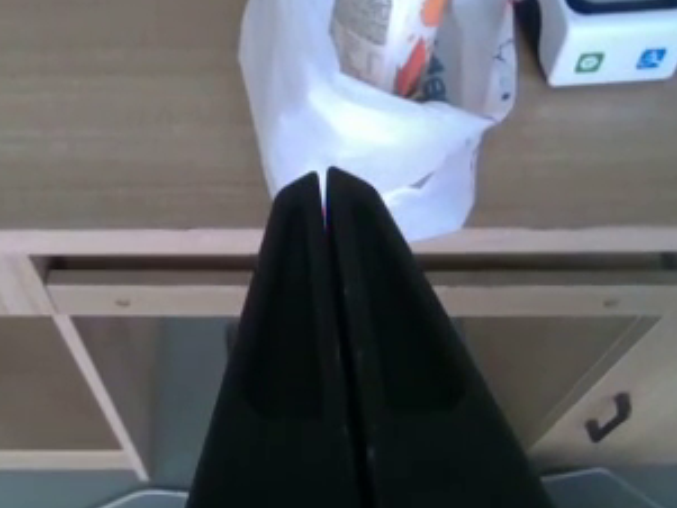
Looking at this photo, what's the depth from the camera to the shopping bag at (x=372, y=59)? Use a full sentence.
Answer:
The distance from the camera to the shopping bag at (x=372, y=59) comes out to 49.2 cm.
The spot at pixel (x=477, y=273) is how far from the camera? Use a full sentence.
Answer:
Along the camera's viewing axis, the spot at pixel (x=477, y=273) is 60.7 cm out.
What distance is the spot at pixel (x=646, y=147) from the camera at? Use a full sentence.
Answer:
The distance from the camera to the spot at pixel (x=646, y=147) is 55.9 cm.
